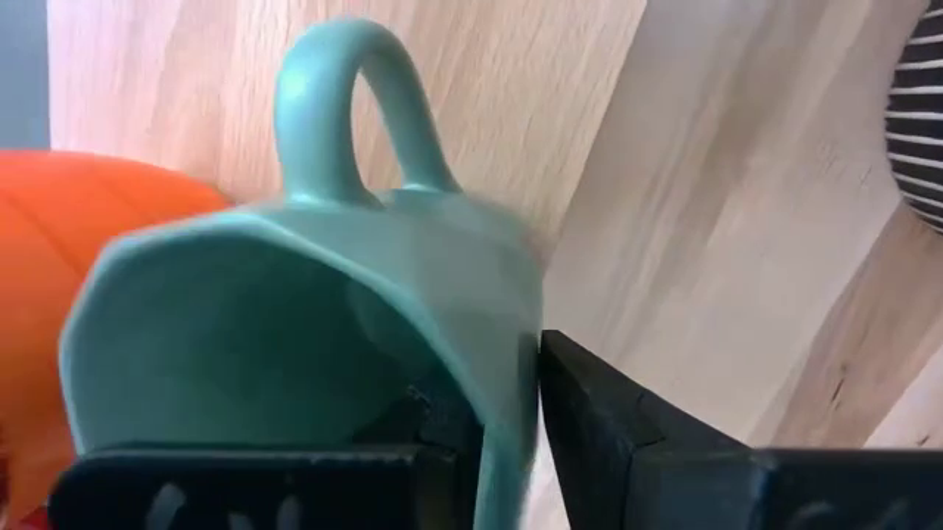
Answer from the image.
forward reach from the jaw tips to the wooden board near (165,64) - 8.5 centimeters
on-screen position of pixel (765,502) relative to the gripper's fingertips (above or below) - below
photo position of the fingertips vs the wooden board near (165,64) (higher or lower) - lower
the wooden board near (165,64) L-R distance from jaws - 12.0 centimeters to the left
